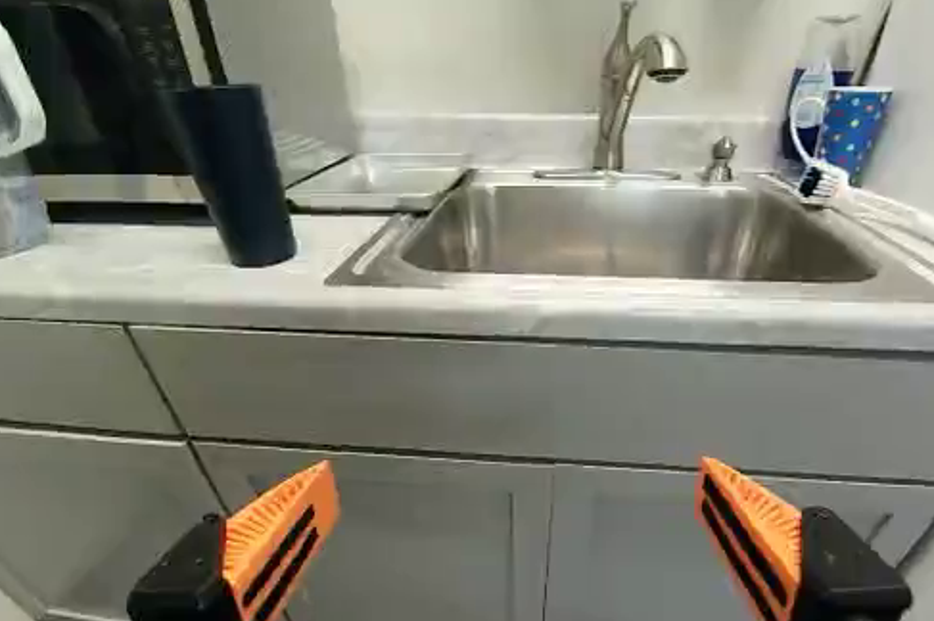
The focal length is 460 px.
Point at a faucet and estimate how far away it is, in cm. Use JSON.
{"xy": [620, 92], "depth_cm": 70.9}
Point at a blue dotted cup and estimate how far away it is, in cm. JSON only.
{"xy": [854, 129], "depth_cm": 69.0}
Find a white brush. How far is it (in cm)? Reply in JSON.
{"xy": [927, 230], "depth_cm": 53.4}
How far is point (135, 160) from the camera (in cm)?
56.7
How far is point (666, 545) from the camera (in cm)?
57.9
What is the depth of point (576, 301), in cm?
42.4
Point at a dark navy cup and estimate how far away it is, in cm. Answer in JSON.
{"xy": [236, 177], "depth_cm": 44.1}
